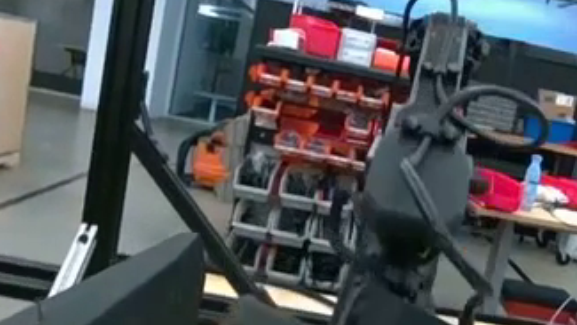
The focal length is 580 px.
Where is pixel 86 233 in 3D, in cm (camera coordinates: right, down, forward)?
(-22.8, 8.1, 68.7)

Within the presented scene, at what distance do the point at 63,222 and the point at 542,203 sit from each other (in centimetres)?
256.4

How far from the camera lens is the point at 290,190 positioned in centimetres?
229.2

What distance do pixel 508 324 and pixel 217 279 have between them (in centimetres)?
46.4

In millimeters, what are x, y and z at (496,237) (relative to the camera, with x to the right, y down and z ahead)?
(901, 323, 2399)

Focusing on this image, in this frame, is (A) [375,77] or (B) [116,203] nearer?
(B) [116,203]

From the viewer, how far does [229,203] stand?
2434 mm

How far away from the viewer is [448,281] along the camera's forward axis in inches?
118.99

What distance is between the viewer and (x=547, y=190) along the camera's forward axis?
2342mm

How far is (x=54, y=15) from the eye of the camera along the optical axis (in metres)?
4.995

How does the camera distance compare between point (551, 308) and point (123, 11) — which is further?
point (551, 308)

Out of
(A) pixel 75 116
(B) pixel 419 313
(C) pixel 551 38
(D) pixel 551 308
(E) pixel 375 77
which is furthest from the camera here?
(A) pixel 75 116

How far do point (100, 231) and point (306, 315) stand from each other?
278 mm

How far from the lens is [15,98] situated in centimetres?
401.1

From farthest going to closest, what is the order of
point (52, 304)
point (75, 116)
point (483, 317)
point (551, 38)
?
point (75, 116), point (551, 38), point (483, 317), point (52, 304)

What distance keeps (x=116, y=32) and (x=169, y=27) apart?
4.564 metres

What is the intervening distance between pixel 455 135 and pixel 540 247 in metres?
4.608

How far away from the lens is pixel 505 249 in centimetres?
240.4

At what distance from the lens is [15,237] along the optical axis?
3.074 meters

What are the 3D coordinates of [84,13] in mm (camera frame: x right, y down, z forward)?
(-1690, -1252, 5014)

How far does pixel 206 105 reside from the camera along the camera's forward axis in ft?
16.581

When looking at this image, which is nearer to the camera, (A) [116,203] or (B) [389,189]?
(B) [389,189]

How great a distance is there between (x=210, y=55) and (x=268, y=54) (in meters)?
2.868
